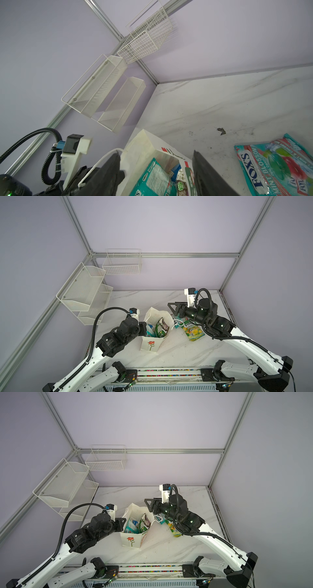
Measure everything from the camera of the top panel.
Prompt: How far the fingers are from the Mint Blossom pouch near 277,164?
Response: 35.8 centimeters.

